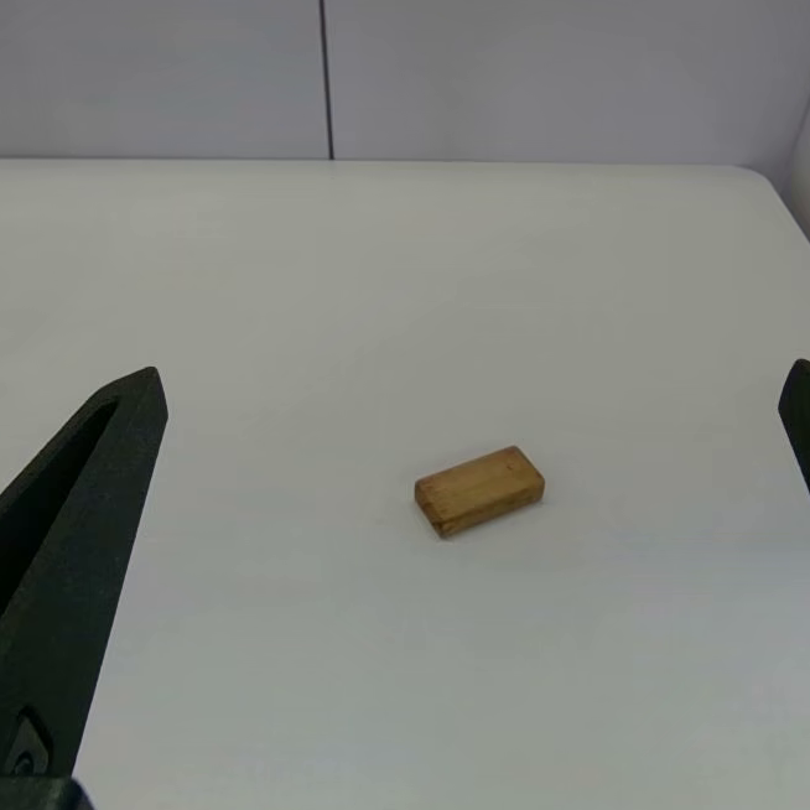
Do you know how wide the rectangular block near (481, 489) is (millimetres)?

around 33 millimetres

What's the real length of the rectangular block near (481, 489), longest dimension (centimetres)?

around 6 centimetres

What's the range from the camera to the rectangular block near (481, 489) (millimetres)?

around 400 millimetres

